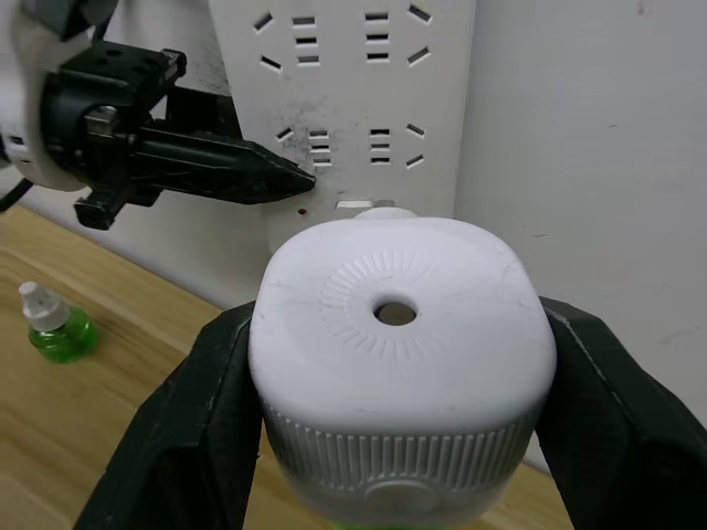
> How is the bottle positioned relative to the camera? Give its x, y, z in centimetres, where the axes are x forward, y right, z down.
33.7, -22.8, 5.5
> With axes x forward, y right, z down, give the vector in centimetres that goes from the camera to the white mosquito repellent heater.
7.3, 0.9, 1.4
